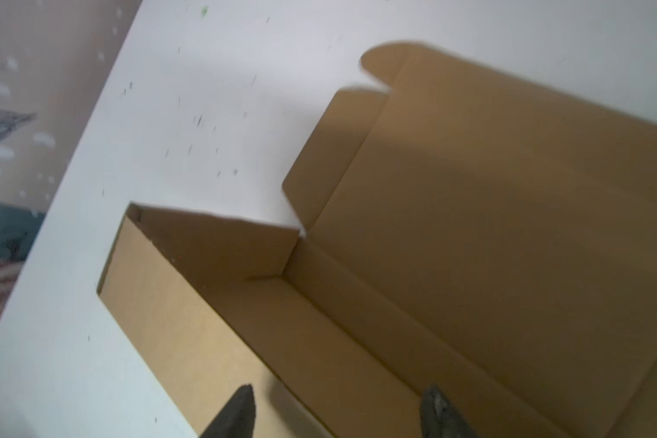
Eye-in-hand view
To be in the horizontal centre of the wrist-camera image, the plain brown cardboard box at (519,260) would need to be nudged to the left.
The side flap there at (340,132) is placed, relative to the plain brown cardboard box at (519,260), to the left in this shot.
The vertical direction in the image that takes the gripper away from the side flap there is down.
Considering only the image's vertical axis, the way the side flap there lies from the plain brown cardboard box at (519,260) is up.
